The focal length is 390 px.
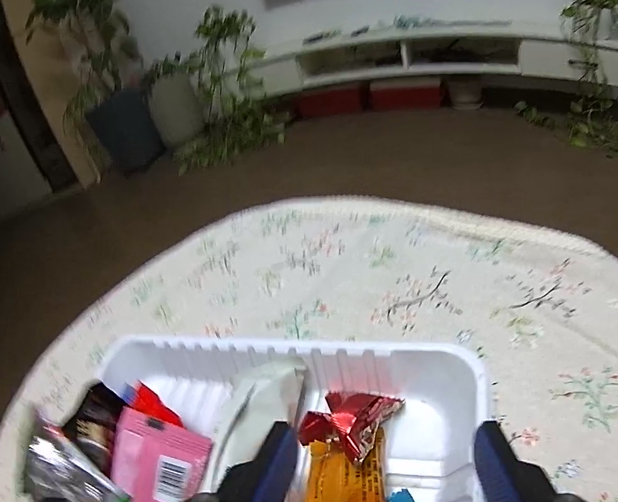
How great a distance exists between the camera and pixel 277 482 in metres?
0.083

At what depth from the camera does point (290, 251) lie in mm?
324

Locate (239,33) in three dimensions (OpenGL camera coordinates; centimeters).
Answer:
(-37.7, 106.2, -164.2)

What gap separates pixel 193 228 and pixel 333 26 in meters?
1.191

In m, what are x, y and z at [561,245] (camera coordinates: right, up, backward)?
(0.180, 0.012, -0.236)

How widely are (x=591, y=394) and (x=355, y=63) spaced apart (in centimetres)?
187.6

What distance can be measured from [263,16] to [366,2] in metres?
0.517

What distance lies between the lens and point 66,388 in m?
0.304

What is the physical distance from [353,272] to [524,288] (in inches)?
4.76

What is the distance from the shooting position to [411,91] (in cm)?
166.9

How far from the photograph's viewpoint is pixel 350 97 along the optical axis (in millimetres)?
1777

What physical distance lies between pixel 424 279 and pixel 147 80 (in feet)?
6.659

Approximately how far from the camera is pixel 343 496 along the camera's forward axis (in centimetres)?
12.8

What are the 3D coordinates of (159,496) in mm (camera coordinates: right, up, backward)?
(-77, -108, -146)

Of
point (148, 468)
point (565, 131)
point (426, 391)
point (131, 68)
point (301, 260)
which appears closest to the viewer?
point (148, 468)

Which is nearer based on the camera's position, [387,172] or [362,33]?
[387,172]

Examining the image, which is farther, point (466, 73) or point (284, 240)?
point (466, 73)

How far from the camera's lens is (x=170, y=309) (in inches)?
12.86

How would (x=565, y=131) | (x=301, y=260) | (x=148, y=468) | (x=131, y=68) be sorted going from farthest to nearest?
(x=131, y=68), (x=565, y=131), (x=301, y=260), (x=148, y=468)

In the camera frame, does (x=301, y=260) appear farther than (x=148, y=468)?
Yes

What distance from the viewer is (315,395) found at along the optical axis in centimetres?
21.0

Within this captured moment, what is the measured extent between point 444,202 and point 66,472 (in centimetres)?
113.3

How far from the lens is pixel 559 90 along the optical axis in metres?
1.372
